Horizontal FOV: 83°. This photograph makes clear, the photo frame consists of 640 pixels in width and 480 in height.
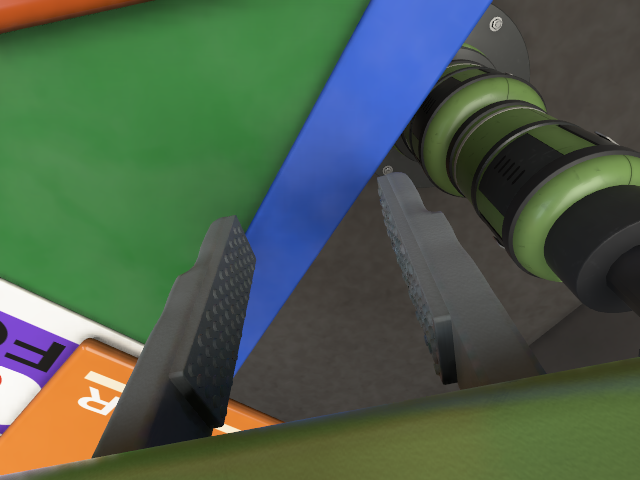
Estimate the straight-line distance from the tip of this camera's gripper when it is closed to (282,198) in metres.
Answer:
0.02

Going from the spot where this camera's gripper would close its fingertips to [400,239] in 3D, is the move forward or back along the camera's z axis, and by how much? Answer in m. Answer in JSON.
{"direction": "back", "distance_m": 0.049}

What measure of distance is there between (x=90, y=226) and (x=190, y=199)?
0.05 metres

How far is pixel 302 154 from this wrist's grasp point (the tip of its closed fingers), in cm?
2.3

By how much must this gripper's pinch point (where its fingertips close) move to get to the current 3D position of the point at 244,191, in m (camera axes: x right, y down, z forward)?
(-0.031, -0.010, 0.020)

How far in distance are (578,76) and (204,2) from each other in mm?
1018

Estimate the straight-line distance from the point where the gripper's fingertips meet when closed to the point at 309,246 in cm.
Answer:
3.2

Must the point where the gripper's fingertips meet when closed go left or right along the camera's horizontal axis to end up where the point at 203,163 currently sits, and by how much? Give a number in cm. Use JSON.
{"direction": "left", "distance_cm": 4.7}

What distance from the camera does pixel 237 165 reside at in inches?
6.24

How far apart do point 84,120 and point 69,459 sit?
0.26 metres

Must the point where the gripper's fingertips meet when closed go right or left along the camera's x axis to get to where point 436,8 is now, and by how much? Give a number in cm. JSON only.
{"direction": "right", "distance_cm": 4.2}

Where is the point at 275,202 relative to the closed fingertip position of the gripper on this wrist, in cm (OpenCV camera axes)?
(-1.7, -0.4, 1.4)

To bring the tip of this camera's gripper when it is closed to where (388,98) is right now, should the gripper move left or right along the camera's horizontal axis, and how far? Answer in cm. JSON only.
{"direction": "right", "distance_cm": 2.9}

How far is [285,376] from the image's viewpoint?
142.8cm

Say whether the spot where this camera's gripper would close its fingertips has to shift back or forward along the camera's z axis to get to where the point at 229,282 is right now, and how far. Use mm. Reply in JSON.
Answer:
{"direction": "back", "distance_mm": 34}

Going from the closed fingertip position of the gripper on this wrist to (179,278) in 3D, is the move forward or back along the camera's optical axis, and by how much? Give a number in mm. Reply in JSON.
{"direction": "back", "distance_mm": 38}

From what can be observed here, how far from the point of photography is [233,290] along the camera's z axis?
4.54 inches

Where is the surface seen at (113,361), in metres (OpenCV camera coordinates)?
(-0.118, 0.070, 0.208)

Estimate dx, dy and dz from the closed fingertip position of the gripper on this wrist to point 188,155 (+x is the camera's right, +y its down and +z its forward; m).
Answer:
(-0.053, -0.024, 0.010)

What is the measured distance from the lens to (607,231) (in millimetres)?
307
